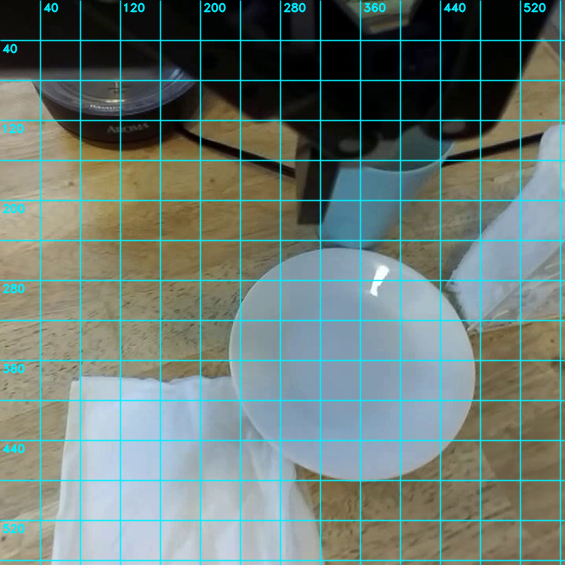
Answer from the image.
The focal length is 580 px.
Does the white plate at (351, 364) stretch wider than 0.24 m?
No
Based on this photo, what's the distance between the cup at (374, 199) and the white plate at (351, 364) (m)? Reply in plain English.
Measured in 3D, the distance from the cup at (374, 199) to the white plate at (351, 364) is 0.118 m.
